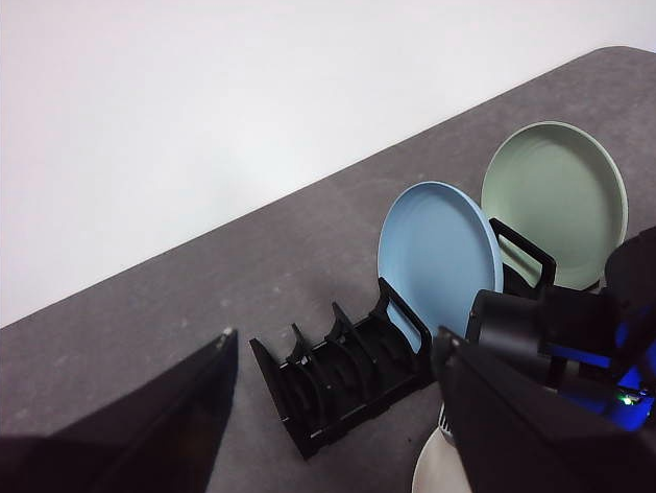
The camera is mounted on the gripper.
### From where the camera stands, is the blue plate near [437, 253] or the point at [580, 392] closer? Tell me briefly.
Closer: the point at [580, 392]

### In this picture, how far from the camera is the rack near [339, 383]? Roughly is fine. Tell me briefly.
Maybe 55 centimeters.

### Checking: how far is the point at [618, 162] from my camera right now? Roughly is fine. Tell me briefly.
Close to 75 centimeters.

